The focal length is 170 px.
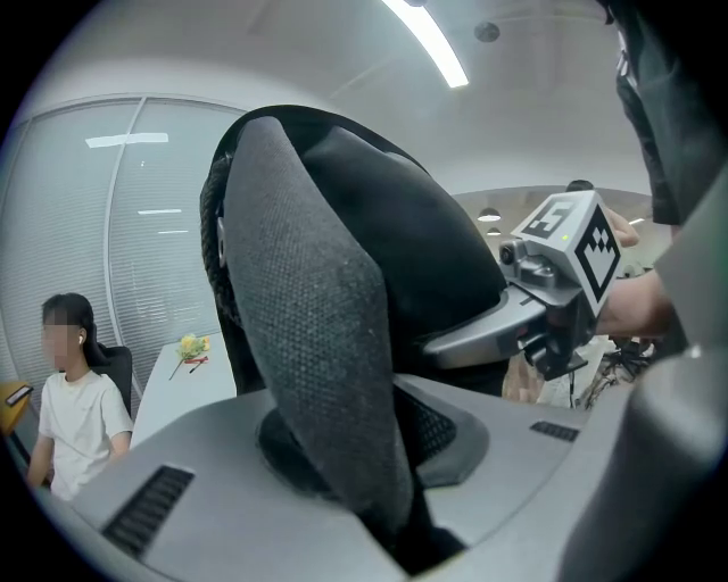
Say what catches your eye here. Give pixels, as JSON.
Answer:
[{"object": "grey mesh shoulder strap", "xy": [319, 341]}]

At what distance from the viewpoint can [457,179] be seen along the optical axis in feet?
6.87

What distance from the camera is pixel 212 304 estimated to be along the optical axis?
86.7cm
